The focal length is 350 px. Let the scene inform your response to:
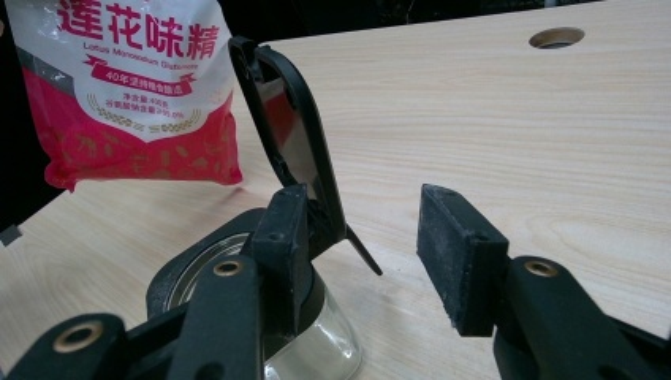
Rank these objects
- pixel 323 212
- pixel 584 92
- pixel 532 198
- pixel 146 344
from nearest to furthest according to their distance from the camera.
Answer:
pixel 146 344
pixel 323 212
pixel 532 198
pixel 584 92

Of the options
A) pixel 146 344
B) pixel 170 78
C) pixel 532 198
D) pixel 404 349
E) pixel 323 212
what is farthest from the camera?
pixel 170 78

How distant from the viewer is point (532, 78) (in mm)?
327

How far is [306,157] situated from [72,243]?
41.1 centimetres

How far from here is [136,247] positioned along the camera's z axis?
33.7cm

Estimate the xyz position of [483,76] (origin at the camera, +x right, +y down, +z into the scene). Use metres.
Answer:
(0.154, -0.117, 0.356)

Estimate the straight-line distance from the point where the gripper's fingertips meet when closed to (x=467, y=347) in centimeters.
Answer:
11.6

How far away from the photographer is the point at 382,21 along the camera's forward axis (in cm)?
164.1

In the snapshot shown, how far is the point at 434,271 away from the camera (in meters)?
0.092

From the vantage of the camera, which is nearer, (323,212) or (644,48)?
(323,212)

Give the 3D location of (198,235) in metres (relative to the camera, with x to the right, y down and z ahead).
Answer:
(-0.127, 0.042, 0.320)

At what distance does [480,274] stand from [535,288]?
12 mm

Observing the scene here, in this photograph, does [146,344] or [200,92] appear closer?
[146,344]

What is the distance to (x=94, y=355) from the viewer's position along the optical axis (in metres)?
0.050

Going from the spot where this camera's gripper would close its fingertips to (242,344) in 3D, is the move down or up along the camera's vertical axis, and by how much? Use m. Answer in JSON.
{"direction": "down", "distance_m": 0.017}

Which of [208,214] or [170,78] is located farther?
[208,214]

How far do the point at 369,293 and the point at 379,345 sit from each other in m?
0.034

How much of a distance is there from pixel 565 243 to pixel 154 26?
0.974ft

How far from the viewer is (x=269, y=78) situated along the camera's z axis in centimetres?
11.3

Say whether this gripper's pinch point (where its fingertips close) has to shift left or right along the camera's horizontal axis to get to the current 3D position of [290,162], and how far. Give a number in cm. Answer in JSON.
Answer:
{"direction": "left", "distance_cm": 2.8}

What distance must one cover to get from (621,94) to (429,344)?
0.837 ft

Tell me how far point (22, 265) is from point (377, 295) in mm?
412

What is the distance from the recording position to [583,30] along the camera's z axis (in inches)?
14.08

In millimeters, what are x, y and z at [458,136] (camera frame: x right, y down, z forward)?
(107, -46, 299)

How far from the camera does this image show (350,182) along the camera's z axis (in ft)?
0.990

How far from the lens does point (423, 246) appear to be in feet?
0.332

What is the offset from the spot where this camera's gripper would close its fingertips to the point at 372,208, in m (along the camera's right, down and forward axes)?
(0.021, 0.008, 0.158)
